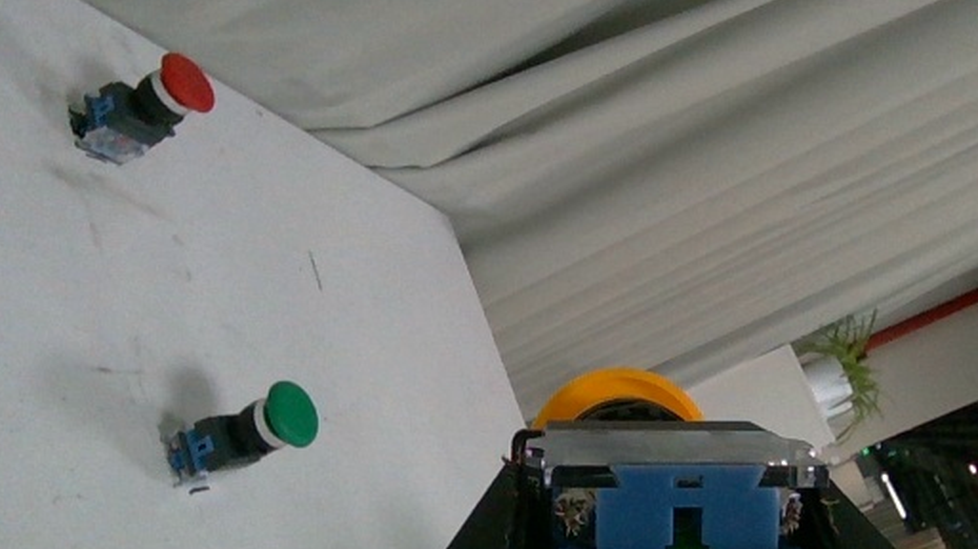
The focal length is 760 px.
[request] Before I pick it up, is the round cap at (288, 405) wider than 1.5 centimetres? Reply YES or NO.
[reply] YES
